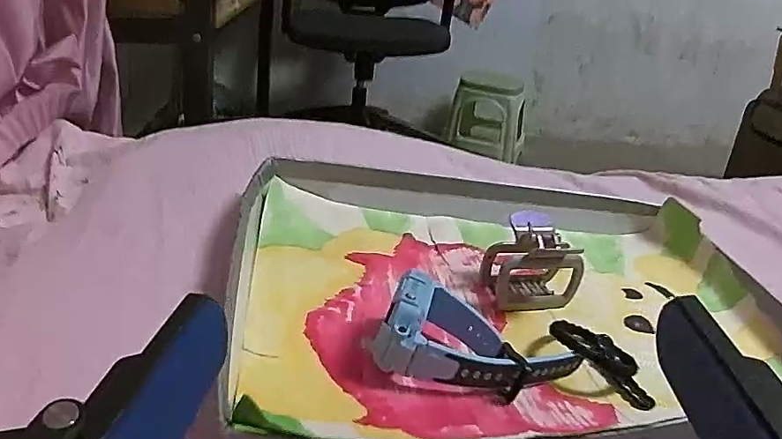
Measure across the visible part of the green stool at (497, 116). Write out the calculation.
Physical span ≈ 27.1 cm
Edge pixels: (452, 107), (524, 122)
Span in the image = √((524 - 452)² + (122 - 107)²) = 74 px
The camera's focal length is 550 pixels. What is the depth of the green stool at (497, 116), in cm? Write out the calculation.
Distance from the camera = focal length · physical span / span in the image = 550 · 27.1 / 74 = 201.4 cm
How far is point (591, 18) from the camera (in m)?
2.231
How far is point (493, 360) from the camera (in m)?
0.238
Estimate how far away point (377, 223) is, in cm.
38.5
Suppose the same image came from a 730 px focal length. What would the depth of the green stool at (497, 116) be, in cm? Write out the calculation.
Distance from the camera = focal length · physical span / span in the image = 730 · 27.1 / 74 = 267.3 cm
